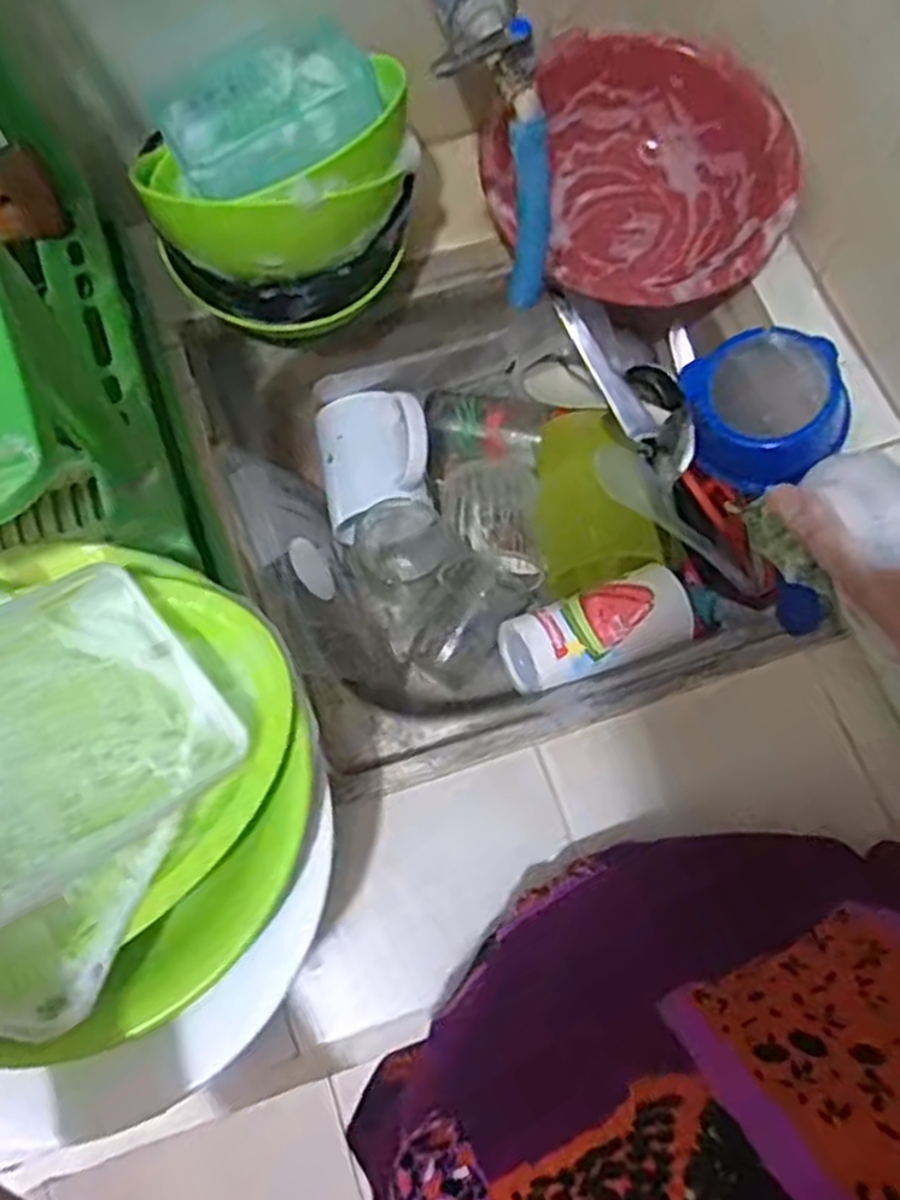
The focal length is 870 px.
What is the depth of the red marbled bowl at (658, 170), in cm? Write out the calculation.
Edge pixels: (478, 170), (801, 170)
Real size ≈ 24.8 cm
Size in pixels = 801 − 478 = 323 px
Depth = focal length × real size / size in pixels = 870 × 24.8 / 323 = 66.8 cm
